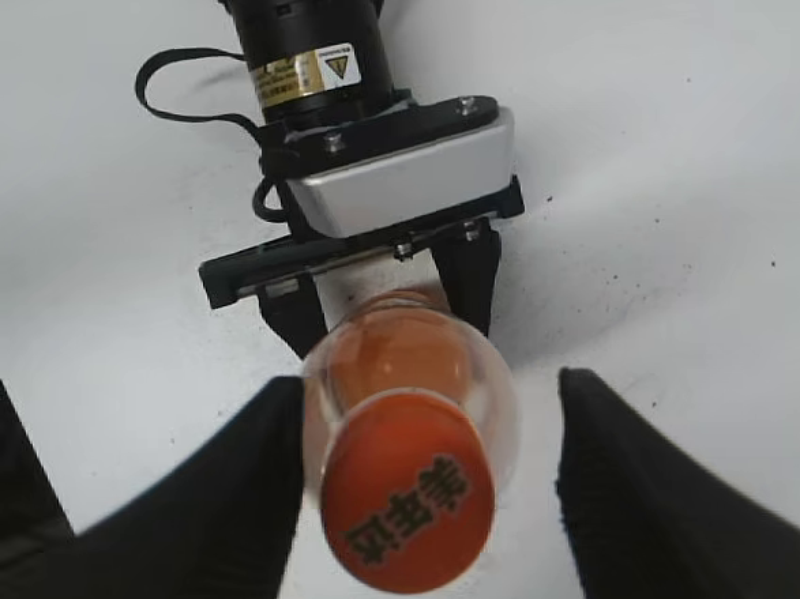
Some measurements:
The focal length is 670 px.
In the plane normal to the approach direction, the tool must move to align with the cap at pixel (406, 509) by 0.004 m to the left and 0.001 m down.
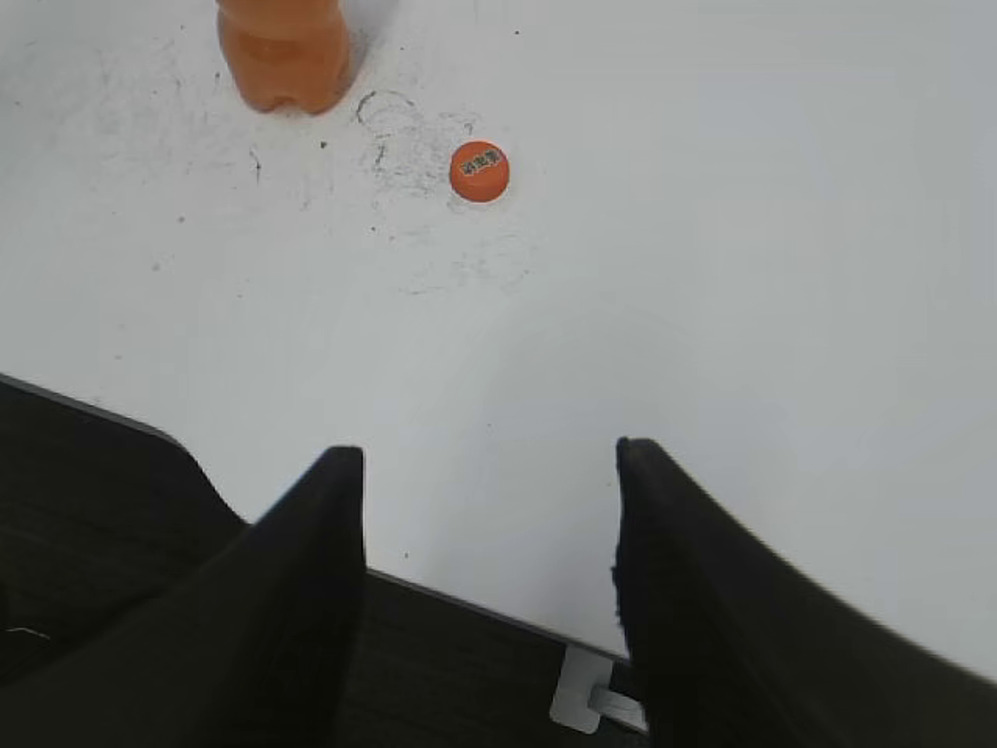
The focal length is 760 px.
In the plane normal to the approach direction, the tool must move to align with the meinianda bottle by 0.090 m to the left and 0.049 m up.
